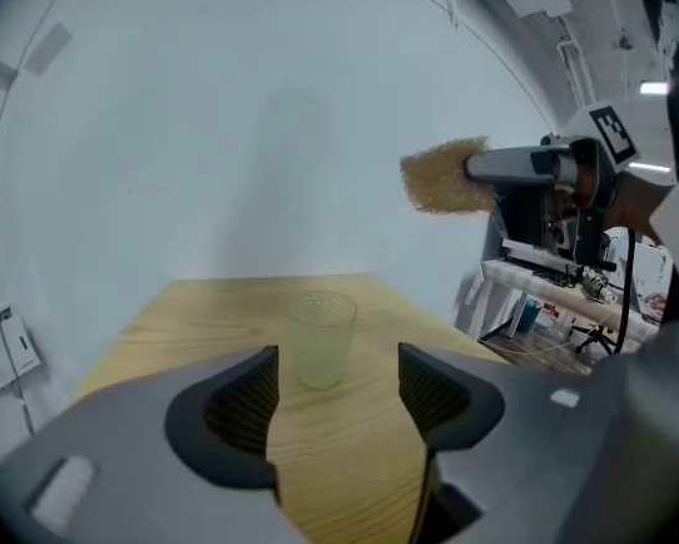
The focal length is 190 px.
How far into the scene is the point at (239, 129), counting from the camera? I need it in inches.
~14.4 inches

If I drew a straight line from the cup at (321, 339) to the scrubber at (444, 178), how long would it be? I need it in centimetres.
~18.4 centimetres

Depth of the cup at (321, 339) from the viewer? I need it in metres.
~0.167 metres

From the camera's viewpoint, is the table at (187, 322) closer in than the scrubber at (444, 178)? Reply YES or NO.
NO

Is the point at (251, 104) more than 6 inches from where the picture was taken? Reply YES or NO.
YES

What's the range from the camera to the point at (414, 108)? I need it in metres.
~0.502 metres

